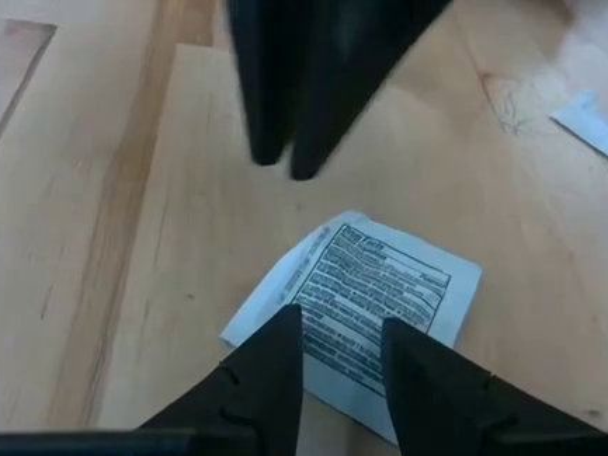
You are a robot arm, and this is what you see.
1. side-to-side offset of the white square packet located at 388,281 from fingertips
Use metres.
right: 0.013 metres
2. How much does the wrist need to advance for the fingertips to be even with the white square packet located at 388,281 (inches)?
0.6 inches
